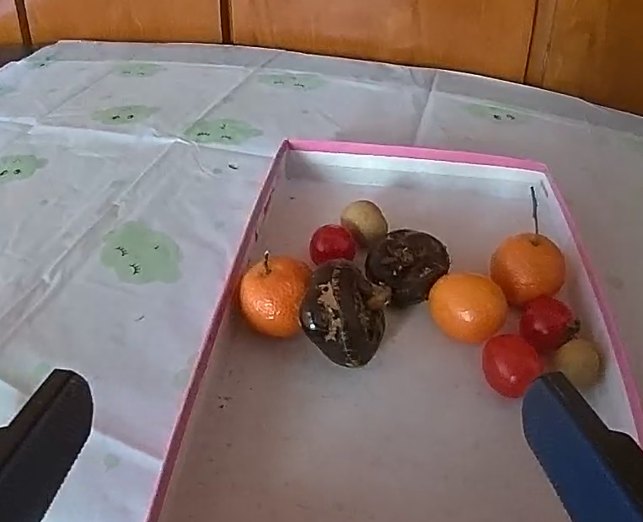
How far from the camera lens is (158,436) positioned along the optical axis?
0.692 ft

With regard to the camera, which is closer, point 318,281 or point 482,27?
point 318,281

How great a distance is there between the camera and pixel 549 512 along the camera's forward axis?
183 mm

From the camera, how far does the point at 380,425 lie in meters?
0.22

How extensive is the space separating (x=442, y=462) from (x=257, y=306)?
0.11 meters

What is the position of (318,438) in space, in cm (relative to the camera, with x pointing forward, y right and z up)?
(21.2, -0.1, -7.6)

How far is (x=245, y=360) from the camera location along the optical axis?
24.2 centimetres

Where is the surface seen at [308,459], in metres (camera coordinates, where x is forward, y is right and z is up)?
(0.205, -0.005, -0.083)

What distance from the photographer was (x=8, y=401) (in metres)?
0.21

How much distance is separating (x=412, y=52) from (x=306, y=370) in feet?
1.46

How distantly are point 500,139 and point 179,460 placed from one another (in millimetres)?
365

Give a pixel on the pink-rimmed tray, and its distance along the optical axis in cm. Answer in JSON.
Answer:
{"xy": [198, 396], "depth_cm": 20.2}

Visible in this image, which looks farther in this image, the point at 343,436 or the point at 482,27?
the point at 482,27

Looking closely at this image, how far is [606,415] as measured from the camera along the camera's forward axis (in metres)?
0.21

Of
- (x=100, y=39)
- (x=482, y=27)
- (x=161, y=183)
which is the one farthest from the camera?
(x=100, y=39)

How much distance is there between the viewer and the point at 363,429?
21.6cm

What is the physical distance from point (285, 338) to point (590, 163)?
316mm

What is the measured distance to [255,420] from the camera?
0.714 feet
